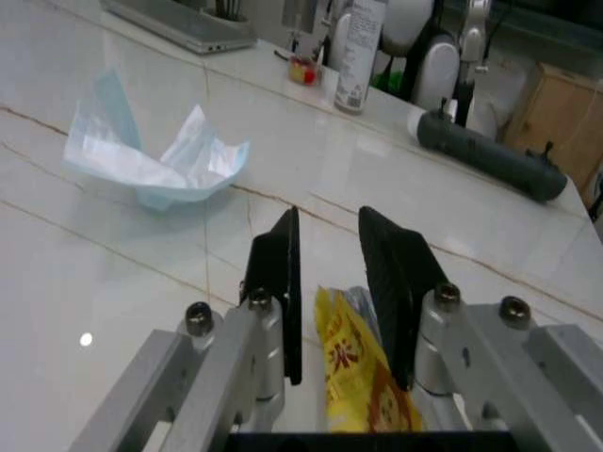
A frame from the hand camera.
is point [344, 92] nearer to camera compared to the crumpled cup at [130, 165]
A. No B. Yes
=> A.
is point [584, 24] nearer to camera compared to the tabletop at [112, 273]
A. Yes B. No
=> B.
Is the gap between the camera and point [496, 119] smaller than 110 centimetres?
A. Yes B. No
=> B.
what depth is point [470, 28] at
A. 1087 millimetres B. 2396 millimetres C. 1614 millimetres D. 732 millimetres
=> D.
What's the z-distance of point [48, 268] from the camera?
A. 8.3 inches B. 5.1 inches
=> A.
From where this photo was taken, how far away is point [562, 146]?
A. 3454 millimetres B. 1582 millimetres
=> B.
